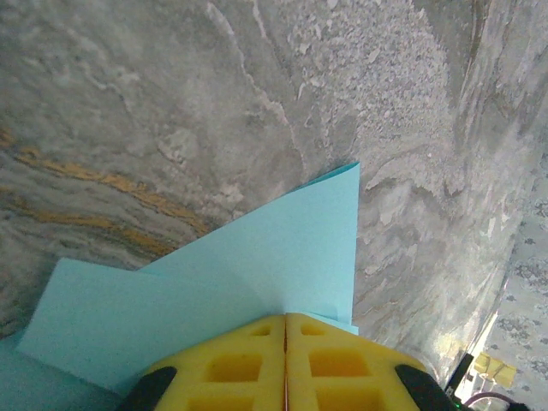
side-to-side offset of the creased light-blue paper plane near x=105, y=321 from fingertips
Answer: left by 30 millimeters
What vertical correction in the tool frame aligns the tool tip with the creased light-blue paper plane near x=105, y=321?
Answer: up by 31 millimeters
